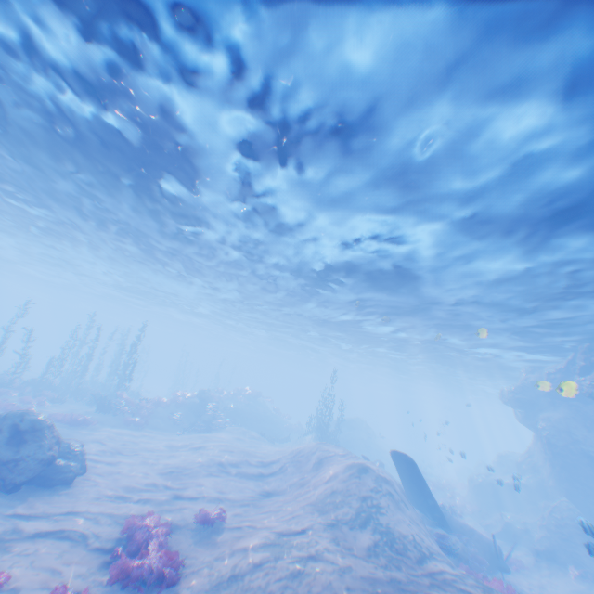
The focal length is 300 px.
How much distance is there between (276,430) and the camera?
1437 inches

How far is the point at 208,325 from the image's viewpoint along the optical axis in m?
51.5

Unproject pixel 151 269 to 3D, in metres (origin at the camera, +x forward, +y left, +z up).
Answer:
(27.03, 13.22, 2.49)

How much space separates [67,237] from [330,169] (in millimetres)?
24356

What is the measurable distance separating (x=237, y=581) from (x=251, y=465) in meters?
10.2

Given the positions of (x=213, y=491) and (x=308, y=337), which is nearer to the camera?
(x=213, y=491)

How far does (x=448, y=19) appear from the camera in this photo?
5594 mm

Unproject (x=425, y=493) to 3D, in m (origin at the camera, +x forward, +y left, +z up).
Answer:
(16.55, -7.16, -10.94)

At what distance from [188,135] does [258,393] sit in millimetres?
35305

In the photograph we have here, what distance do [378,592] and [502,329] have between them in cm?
1815

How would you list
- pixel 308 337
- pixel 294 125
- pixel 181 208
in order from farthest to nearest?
pixel 308 337 → pixel 181 208 → pixel 294 125

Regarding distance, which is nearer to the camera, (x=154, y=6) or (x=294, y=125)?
(x=154, y=6)

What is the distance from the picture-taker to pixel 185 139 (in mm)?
10328

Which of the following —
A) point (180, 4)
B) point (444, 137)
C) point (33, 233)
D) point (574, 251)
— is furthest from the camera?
point (33, 233)

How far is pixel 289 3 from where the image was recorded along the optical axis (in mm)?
5973

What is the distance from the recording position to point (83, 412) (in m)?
22.9

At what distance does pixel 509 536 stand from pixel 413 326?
1662cm

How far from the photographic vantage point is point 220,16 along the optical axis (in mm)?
6492

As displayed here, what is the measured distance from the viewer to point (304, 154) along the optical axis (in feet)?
31.6

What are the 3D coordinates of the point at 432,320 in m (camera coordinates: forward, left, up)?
(21.39, -9.73, -1.70)

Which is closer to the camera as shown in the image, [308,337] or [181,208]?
[181,208]

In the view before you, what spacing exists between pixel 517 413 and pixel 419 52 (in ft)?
97.3

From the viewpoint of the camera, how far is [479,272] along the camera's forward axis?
1371 cm
